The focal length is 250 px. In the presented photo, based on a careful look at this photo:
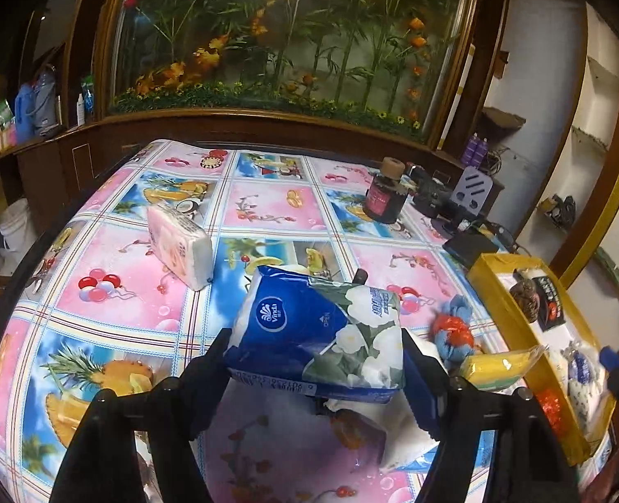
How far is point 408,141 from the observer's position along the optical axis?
1235 millimetres

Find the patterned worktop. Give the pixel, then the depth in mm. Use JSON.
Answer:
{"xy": [110, 284], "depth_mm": 177}

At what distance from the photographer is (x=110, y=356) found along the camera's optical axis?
0.434ft

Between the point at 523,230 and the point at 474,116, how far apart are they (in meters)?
0.74

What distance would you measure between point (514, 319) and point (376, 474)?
0.23 meters

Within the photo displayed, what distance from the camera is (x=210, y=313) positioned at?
7.49 inches

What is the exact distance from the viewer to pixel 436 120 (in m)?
1.17

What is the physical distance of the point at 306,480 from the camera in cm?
10.6

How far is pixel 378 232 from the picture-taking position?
0.34m

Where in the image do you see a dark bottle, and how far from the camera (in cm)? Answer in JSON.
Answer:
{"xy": [387, 195], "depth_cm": 34.1}

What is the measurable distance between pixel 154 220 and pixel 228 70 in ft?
3.67

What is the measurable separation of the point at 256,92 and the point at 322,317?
48.65 inches

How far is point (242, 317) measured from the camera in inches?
4.10

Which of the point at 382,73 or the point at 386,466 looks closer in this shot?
the point at 386,466

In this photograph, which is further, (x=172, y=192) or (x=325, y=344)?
(x=172, y=192)

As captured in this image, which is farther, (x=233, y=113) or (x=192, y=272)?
(x=233, y=113)

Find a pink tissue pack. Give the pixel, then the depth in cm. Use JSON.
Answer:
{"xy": [180, 247], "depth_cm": 17.7}

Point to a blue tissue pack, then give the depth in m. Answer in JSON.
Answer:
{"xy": [315, 337], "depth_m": 0.098}

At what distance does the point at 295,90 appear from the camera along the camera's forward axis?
3.433 feet

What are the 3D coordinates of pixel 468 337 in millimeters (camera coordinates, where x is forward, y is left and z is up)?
(180, -139, -74)

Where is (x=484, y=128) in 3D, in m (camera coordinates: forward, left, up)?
(1.182, -1.099, 0.801)
